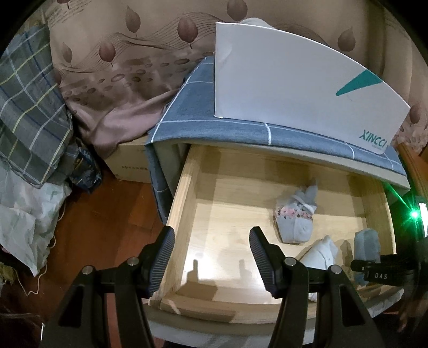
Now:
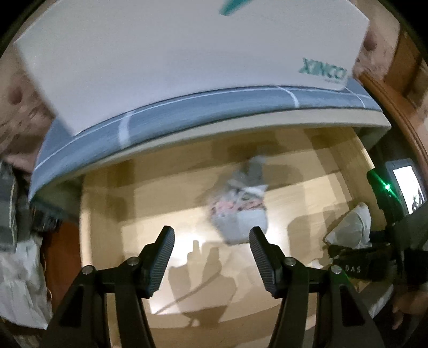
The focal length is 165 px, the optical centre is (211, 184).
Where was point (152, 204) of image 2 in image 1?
[230, 194]
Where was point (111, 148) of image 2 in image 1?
[259, 140]
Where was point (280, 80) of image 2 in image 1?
[347, 139]
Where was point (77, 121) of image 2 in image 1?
[225, 110]
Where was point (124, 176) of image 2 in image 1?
[209, 165]
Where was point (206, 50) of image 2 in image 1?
[320, 110]
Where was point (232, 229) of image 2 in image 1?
[288, 230]
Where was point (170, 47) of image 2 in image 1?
[306, 100]
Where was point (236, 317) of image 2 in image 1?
[267, 302]
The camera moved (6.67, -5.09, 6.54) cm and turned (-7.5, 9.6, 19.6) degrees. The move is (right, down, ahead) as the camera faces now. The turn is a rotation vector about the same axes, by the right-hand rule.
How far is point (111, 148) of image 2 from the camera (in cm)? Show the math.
Match in image 1: (259, 140)
Lens distortion: too large to triangulate
Depth ≈ 9.1 cm
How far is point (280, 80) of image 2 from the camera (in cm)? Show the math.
Match in image 1: (347, 139)
Lens distortion: too large to triangulate
Depth ≈ 11.3 cm
